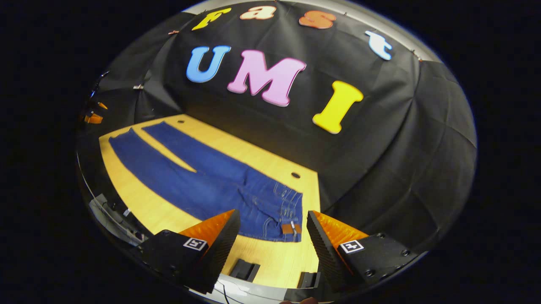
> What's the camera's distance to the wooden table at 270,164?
0.682m
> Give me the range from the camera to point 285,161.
0.771m
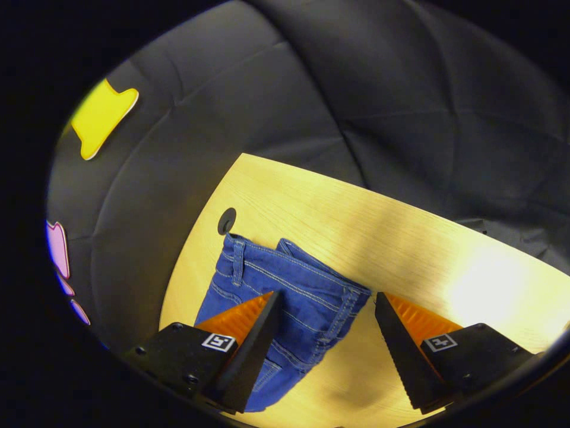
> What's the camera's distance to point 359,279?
0.147m
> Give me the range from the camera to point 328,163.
0.411m
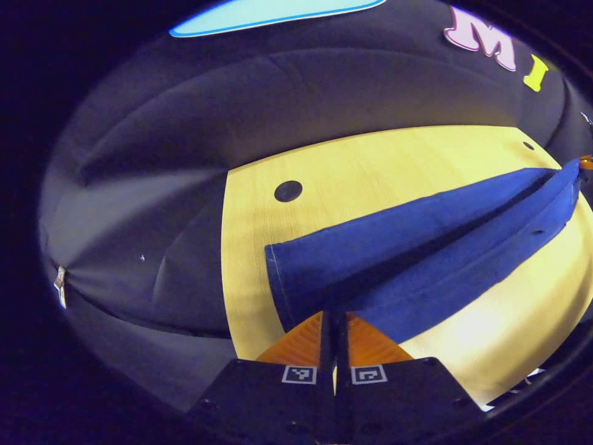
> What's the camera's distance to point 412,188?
0.296m
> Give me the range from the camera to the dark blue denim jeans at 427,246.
0.233m
